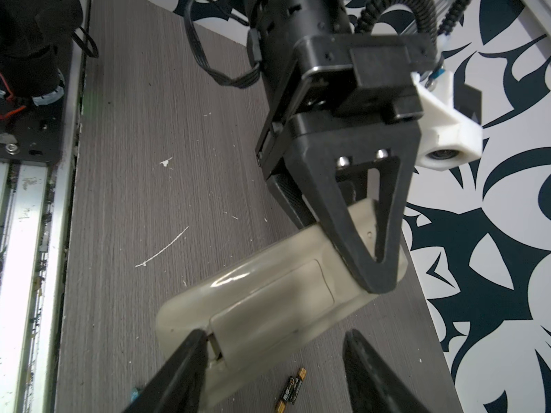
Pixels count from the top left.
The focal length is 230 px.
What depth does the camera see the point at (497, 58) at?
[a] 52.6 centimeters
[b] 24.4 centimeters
a
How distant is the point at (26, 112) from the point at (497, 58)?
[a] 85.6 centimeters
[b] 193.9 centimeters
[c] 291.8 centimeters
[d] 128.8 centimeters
a
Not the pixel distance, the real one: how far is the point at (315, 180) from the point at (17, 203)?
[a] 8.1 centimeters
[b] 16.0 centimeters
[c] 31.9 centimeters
c
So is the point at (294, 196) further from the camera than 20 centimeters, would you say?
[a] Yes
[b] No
b
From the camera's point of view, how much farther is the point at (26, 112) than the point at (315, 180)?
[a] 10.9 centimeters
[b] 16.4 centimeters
b
